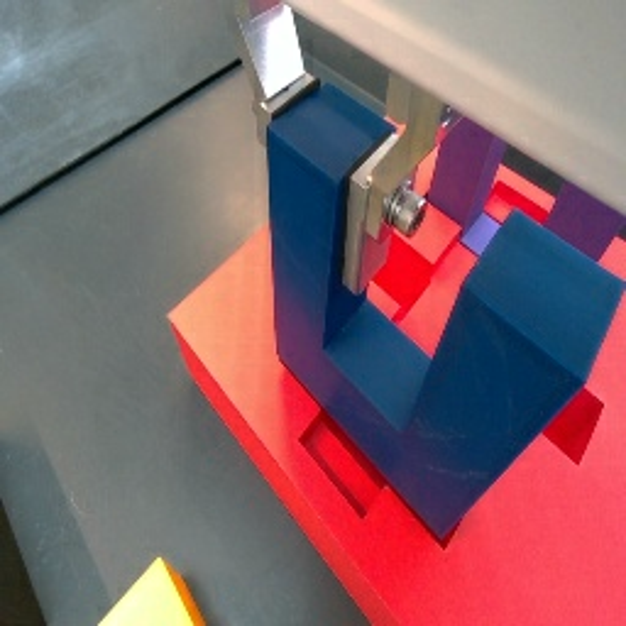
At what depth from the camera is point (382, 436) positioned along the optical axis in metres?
0.163

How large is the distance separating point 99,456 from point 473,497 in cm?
21.7

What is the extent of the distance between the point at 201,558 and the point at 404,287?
7.13 inches

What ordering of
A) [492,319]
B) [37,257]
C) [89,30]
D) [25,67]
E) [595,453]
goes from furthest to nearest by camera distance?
1. [89,30]
2. [25,67]
3. [37,257]
4. [595,453]
5. [492,319]

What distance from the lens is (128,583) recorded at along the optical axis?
20.6cm

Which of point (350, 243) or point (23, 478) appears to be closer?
point (350, 243)

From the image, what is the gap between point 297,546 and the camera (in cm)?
21.4

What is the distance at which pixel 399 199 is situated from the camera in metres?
0.112

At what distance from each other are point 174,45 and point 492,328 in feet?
1.391

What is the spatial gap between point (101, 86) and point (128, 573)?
336mm

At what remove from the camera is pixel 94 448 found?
9.47 inches

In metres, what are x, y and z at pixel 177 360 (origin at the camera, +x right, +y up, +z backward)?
(-0.091, -0.026, -0.269)

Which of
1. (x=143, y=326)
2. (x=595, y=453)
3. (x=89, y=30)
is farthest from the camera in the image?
(x=89, y=30)

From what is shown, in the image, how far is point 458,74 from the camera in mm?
68

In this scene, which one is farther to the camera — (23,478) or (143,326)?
(143,326)

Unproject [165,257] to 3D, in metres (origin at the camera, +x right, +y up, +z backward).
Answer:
(-0.116, 0.034, -0.312)

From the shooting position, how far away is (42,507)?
0.737ft

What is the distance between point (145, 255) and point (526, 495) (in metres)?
0.290

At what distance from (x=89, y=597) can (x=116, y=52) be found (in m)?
0.365

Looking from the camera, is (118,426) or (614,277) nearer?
(614,277)

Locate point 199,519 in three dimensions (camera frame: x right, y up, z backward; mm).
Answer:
(-62, -91, -221)

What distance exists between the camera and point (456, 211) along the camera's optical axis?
0.250 m

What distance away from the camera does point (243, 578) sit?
0.207 m
